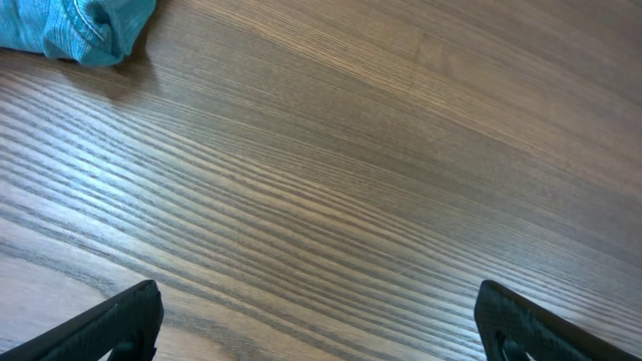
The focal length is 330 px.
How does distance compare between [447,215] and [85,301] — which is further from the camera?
[447,215]

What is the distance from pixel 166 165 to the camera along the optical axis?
9.20 inches

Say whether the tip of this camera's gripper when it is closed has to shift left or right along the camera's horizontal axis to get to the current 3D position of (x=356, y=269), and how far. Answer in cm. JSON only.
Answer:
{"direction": "right", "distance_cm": 2.7}

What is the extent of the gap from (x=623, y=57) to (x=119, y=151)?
64.2cm

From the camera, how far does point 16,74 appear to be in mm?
226

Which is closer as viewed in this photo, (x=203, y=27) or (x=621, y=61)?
(x=203, y=27)

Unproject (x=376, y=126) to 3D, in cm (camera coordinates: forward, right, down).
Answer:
(29.8, 5.0, -5.0)

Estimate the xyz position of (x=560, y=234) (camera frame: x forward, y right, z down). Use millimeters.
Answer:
(317, 235, 52)

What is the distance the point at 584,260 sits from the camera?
315mm

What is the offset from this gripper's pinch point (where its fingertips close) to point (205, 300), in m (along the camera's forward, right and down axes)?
(0.116, -0.075, 0.044)

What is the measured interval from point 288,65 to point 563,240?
0.31 metres

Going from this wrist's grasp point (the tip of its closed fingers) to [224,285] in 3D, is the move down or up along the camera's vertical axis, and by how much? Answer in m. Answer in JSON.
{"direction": "down", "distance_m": 0.036}

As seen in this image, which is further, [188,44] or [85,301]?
[188,44]

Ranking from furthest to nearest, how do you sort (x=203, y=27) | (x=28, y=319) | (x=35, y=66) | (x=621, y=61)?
(x=621, y=61) > (x=203, y=27) > (x=35, y=66) > (x=28, y=319)

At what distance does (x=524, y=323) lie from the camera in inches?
2.90

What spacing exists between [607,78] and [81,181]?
0.60 m

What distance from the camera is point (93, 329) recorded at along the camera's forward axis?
68 millimetres

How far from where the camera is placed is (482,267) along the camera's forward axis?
0.917 feet

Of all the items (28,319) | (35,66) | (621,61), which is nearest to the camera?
(28,319)

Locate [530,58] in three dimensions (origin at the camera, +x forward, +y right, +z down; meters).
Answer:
(0.401, 0.259, -0.153)

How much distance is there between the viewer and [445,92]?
338mm

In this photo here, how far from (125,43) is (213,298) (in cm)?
19.3

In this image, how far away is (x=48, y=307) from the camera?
0.616ft

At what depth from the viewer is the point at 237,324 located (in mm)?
212

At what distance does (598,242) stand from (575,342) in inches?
14.07

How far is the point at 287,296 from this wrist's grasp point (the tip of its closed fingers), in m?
0.14

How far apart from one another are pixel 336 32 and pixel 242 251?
23.1 centimetres
